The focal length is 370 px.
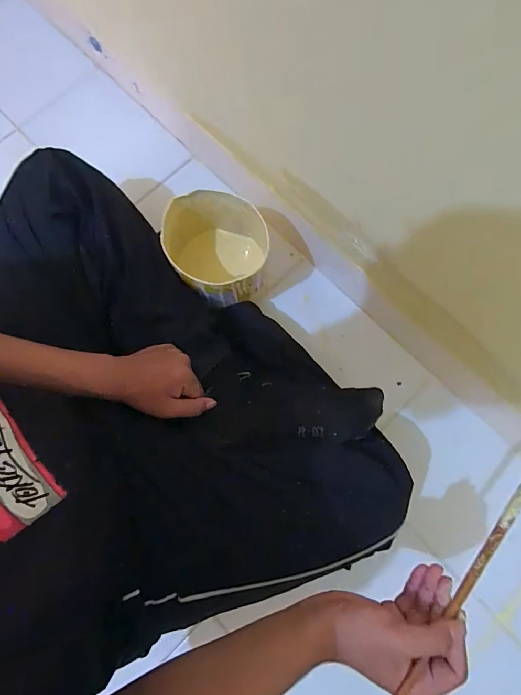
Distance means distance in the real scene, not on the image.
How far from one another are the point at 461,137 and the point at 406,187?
0.357ft

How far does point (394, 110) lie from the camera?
1.827 feet

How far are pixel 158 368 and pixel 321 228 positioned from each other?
311 millimetres

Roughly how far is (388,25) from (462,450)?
1.944 ft

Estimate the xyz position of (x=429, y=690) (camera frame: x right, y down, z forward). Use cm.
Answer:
(14.2, 28.9, 31.4)

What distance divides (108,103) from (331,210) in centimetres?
61.0

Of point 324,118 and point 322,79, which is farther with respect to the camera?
point 324,118

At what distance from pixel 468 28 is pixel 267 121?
0.269 m

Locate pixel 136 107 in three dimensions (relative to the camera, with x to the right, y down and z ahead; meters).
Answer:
(-0.257, -0.496, 0.769)

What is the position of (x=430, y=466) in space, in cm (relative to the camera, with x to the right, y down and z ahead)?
(27.6, 19.3, 60.4)

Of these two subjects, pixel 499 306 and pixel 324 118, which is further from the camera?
pixel 324 118

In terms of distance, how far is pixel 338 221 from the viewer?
52.3 cm

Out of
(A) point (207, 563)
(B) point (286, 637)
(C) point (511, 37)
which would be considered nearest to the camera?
(B) point (286, 637)

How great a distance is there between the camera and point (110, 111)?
31.85 inches

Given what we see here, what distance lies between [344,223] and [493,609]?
59.0 cm

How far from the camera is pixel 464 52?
49.3cm

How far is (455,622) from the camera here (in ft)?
1.068

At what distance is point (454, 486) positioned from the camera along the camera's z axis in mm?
589

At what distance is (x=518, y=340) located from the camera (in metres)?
0.440

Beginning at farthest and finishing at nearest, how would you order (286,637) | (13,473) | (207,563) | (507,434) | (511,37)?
(507,434) → (511,37) → (207,563) → (286,637) → (13,473)

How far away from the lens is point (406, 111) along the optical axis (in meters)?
0.561

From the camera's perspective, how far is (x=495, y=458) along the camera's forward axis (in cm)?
58.8

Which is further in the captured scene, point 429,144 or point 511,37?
point 429,144
